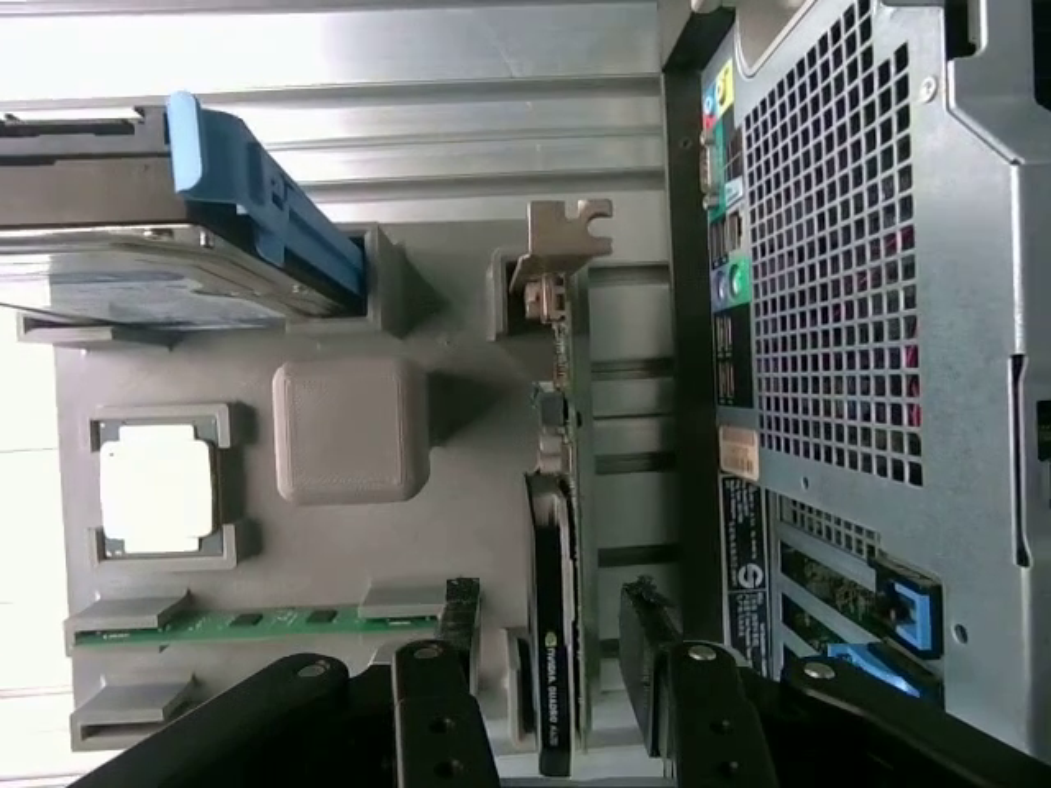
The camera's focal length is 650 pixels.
Determine the distance from the raised gray block @ (x=348, y=432) to the gpu @ (x=552, y=657). (Unit: metres) Roughly is fine. Leave out the unit.
Answer: 0.11
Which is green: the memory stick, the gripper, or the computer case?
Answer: memory
How much distance separates the camera from the gpu @ (x=552, y=657), in metres? Roughly is fine. Leave out the unit.
Answer: 0.20
width of the raised gray block @ (x=348, y=432), in metres? Roughly is fine. Leave out the unit.
Answer: 0.03
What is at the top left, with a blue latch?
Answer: a hard drive
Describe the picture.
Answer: A robot gripper is positioned around a graphics card on a gray holder with other computer parts, beside a metal computer case.
